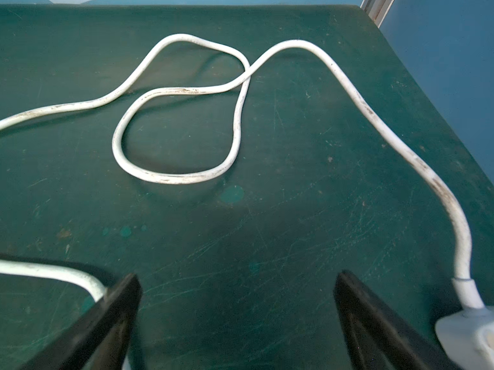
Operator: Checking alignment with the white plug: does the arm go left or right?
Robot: right
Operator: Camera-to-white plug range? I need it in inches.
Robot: 4.7
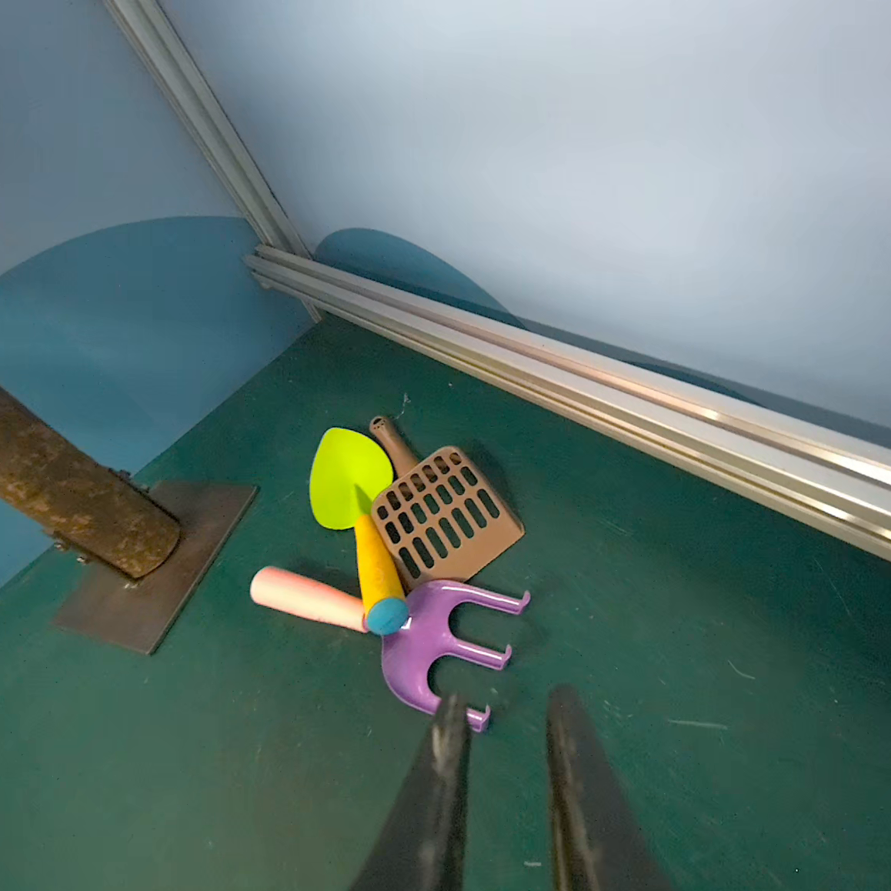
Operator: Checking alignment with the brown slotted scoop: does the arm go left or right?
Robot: left
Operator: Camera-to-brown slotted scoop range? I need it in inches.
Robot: 14.6
